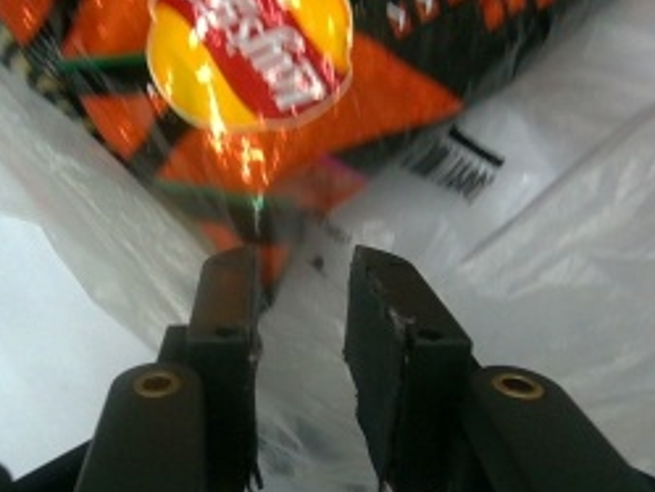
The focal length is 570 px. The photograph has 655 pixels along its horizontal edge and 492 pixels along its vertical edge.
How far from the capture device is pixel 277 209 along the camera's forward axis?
13.0cm

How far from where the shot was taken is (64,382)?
5.55 inches

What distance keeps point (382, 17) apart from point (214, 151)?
48 millimetres

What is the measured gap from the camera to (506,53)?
0.159 meters

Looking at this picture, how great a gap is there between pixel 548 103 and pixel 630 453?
0.110m

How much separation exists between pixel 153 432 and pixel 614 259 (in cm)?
16.1

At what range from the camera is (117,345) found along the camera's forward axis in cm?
14.7

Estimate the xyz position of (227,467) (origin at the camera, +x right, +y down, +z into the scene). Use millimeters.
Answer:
(-14, 30, 76)

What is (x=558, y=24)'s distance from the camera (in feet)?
0.586

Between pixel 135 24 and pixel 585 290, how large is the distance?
0.142 m

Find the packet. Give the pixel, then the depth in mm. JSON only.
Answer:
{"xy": [256, 46], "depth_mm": 124}

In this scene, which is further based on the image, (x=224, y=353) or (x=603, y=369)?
(x=603, y=369)

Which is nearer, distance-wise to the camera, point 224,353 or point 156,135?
point 224,353

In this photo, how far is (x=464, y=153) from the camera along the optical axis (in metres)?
0.187

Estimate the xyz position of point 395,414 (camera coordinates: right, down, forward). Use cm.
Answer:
(0.9, 2.3, 8.0)

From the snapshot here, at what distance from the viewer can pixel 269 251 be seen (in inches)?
4.81

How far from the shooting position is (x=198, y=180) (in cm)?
13.0
